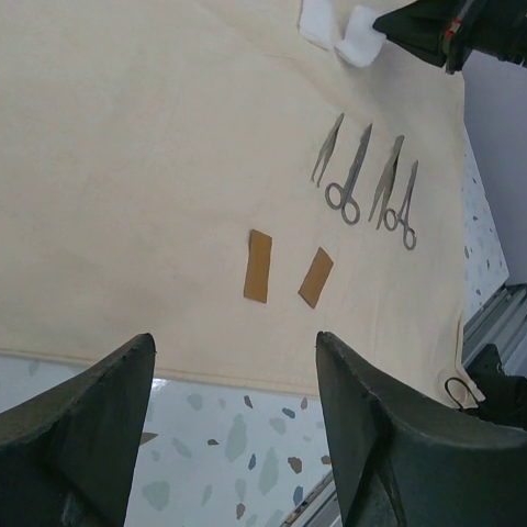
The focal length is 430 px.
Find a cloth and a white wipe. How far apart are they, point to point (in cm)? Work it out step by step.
Cloth: pixel (97, 150), depth ≈ 28.7 cm
White wipe: pixel (360, 46), depth ≈ 49.5 cm
Gap across the image ≈ 28.9 cm
Depth gap = 49.5 - 28.7 = 20.8 cm
Total distance = √(gap across the image² + depth gap²) = √(28.9² + 20.8²) = 35.6 cm
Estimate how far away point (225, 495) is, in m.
0.316
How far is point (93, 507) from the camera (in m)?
0.089
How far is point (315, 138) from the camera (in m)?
0.437
